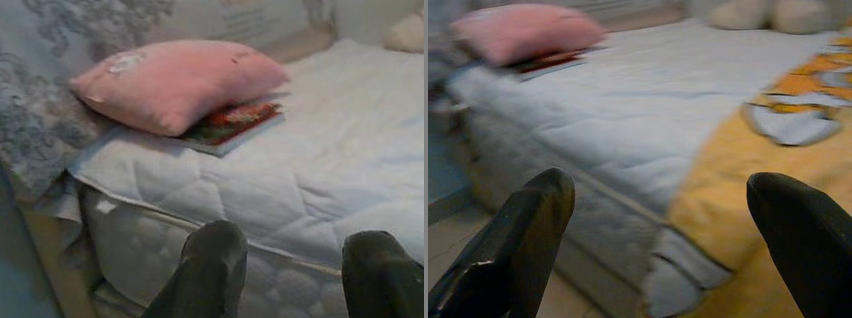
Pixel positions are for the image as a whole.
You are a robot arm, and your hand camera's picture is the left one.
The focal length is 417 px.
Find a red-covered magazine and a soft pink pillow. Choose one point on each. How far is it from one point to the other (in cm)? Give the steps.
Red-covered magazine: pixel (233, 125), depth ≈ 70.2 cm
Soft pink pillow: pixel (174, 84), depth ≈ 68.0 cm
Offset in the image plane ≈ 11.5 cm
Depth offset = 70.2 − 68.0 = 2.2 cm
Straight-line distance = √(offset in the image plane² + depth offset²) = √(11.5² + 2.2²) = 11.7 cm
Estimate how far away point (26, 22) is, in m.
0.659
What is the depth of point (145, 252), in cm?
70.1
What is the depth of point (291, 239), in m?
0.546
